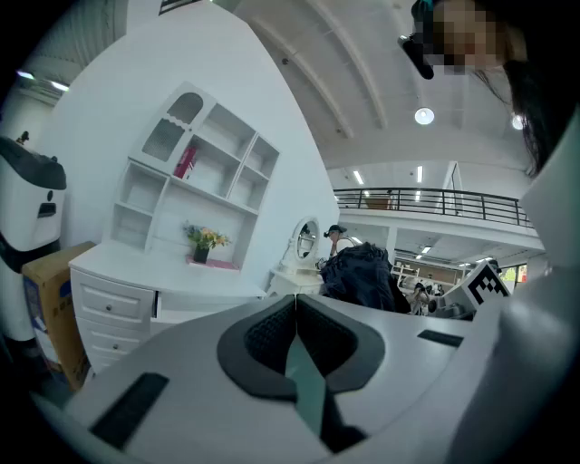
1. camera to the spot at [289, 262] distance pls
The spot at [289, 262] sits about 1795 millimeters away.
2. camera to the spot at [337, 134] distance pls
The spot at [337, 134] sits about 4899 millimeters away.
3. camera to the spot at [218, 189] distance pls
The spot at [218, 189] sits about 1094 millimeters away.
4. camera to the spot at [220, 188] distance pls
The spot at [220, 188] sits about 1077 millimeters away.
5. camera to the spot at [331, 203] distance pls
The spot at [331, 203] sits about 2671 millimeters away.
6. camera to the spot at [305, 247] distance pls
The spot at [305, 247] sits about 2193 millimeters away.
